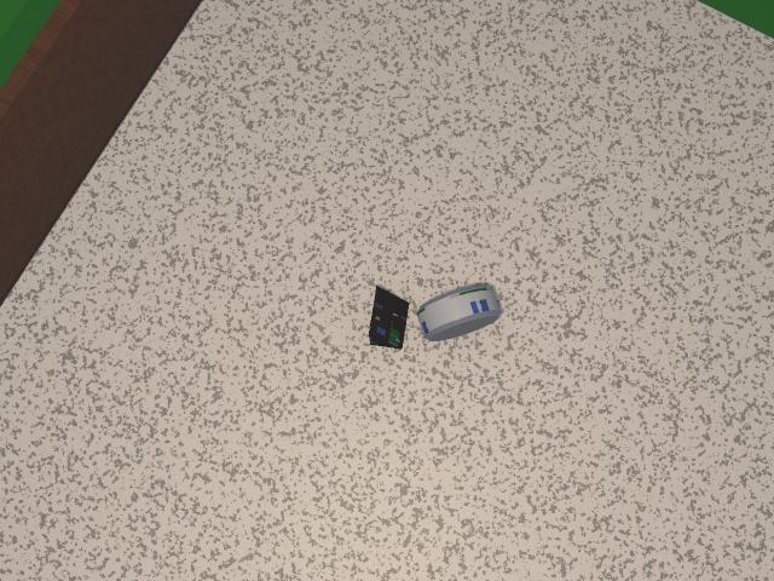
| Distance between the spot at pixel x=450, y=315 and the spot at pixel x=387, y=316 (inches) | 3.2 inches |
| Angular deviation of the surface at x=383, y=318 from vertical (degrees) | 29° |
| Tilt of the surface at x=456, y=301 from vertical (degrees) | 86° |
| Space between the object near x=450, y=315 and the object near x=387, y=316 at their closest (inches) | 0.9 inches |
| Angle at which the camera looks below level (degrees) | 77° |
